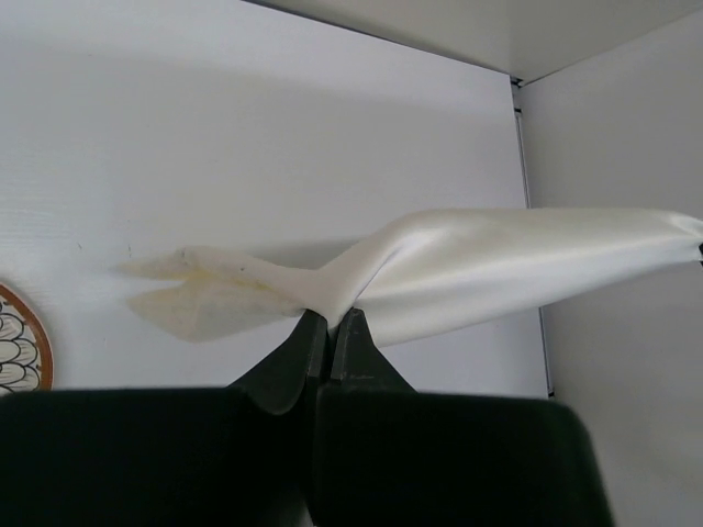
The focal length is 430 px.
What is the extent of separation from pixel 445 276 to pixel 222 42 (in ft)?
1.610

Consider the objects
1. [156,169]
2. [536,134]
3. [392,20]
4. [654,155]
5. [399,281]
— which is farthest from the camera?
[536,134]

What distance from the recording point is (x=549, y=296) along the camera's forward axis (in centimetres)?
23.4

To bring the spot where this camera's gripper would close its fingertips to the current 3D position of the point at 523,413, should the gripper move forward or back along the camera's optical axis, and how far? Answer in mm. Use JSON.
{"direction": "back", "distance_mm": 116}

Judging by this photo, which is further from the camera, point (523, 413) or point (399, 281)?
point (399, 281)

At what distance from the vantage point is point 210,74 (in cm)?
51.7

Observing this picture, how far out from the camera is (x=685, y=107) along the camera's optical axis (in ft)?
2.302

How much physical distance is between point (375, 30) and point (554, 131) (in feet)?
1.478

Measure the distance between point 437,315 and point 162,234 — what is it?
15.00 inches

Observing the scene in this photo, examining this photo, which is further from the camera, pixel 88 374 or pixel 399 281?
pixel 88 374

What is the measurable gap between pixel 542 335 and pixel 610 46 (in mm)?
556

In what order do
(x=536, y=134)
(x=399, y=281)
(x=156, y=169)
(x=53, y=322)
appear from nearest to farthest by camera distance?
1. (x=399, y=281)
2. (x=53, y=322)
3. (x=156, y=169)
4. (x=536, y=134)

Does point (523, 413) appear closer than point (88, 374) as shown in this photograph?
Yes

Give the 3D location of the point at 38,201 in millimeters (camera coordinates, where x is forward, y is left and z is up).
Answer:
(411, 301, 64)

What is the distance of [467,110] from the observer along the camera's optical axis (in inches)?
31.08

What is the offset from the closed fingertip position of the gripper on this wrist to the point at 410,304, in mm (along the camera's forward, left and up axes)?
(24, -30, 2)

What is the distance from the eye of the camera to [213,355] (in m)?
0.494

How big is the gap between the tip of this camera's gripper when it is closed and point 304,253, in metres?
0.426

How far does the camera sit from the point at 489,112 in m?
0.828

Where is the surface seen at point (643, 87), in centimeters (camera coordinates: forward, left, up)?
(74.9, -51.2, 31.7)

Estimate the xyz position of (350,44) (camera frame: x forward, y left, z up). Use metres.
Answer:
(0.646, 0.001, 0.336)

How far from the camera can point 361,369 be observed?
0.294 feet

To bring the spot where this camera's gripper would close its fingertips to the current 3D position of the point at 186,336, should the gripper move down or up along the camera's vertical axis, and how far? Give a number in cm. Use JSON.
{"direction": "down", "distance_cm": 6.0}

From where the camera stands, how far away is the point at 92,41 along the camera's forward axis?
1.470 feet

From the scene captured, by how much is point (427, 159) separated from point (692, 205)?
1.452ft

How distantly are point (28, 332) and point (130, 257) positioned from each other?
0.113 metres

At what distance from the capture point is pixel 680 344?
0.734 meters
